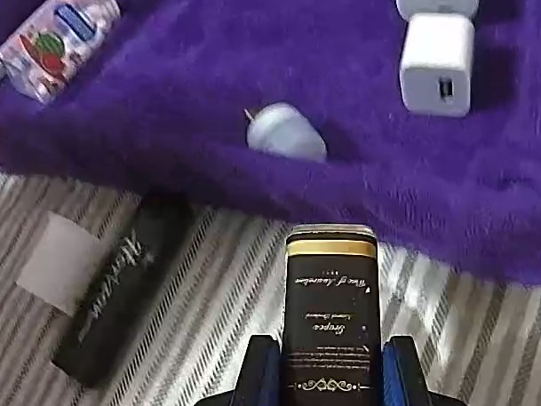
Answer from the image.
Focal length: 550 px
Query: Within the frame, could more equal-width items be lined up side by side to the right of the white plug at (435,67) than to its left?
Result: no
Query: Would the centre of the photo get closer to the white plug if the white plug were nudged slightly leftward?
Result: yes
